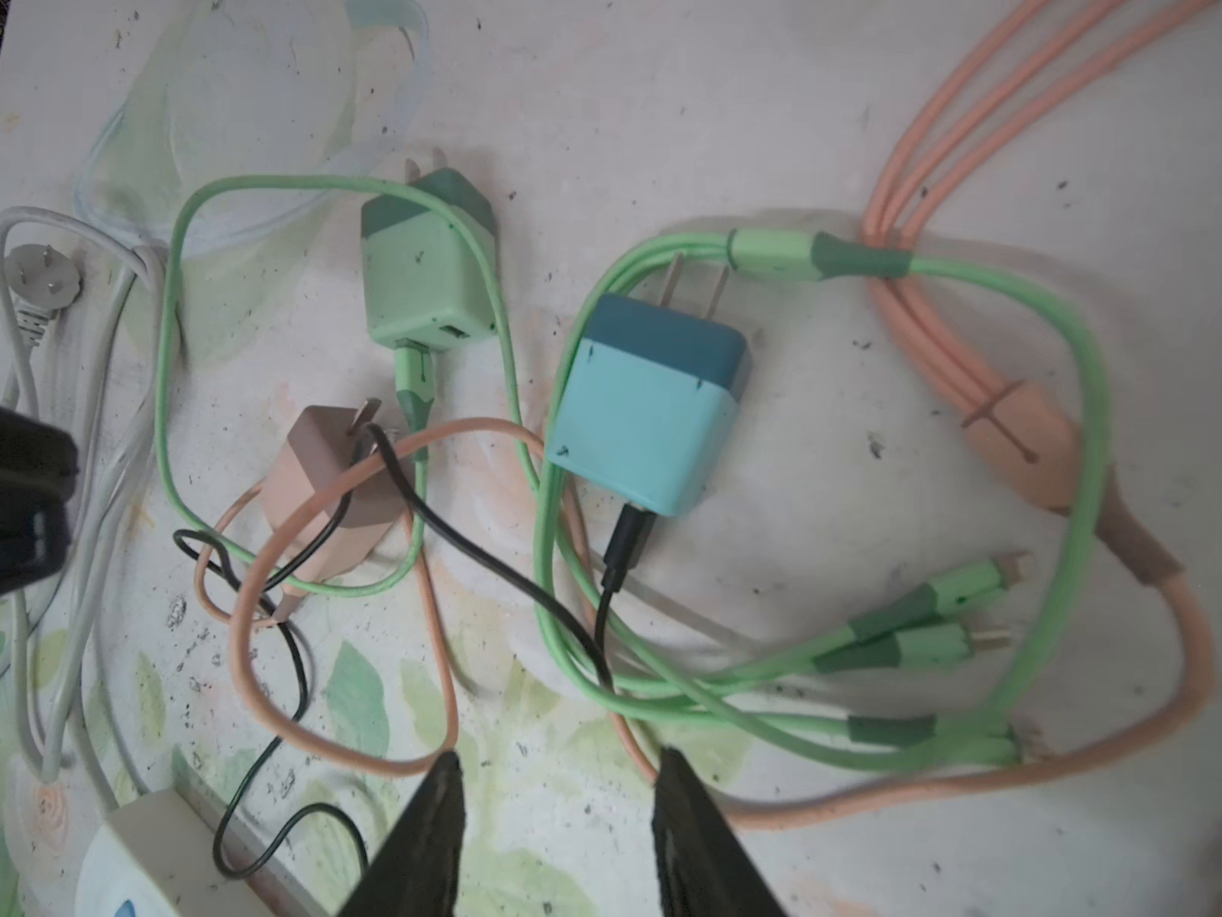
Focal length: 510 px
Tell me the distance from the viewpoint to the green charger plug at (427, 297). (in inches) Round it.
6 inches
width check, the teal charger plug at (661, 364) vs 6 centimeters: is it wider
no
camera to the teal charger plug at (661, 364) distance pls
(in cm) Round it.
13 centimeters
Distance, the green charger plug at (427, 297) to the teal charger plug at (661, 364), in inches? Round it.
3 inches
